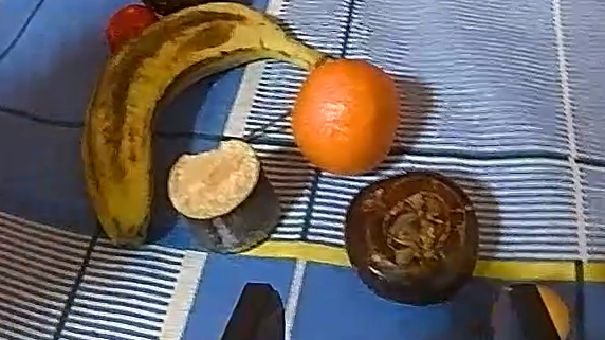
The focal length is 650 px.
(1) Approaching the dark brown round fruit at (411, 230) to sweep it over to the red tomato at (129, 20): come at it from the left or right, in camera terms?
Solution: Right
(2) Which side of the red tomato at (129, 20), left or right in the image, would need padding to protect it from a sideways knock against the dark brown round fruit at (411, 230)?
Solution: Right
